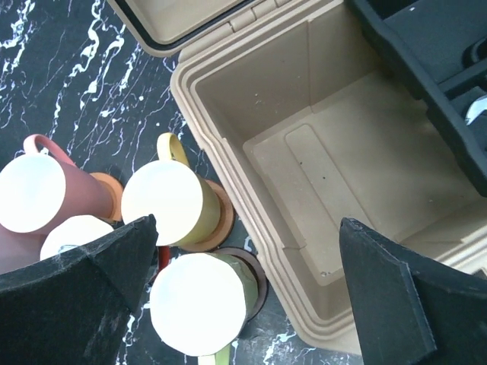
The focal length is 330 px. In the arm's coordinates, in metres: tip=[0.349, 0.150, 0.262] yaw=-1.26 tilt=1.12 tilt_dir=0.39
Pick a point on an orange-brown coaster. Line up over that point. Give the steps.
Orange-brown coaster: pixel (110, 182)
Going straight down, the gripper lands at: (269, 238)
Error right in the picture ~ -0.231 m
Error up in the picture ~ 0.089 m
Picture right, in the arm's axes = (cos(yaw), sin(yaw)) = (cos(-1.26), sin(-1.26)) = (0.306, -0.952)
Picture up, in the arm's axes = (-sin(yaw), cos(yaw)) = (0.952, 0.306)
Move = error right * picture right + error up * picture up = -0.231 * (0.306, -0.952) + 0.089 * (0.952, 0.306) = (0.014, 0.247) m
Goal = tip + move = (0.349, 0.150) + (0.014, 0.247) = (0.363, 0.397) m
Length of the move = sqrt(0.014**2 + 0.247**2) = 0.247 m
Lined up to begin with (within 0.02 m)? 0.247 >= 0.02, so no
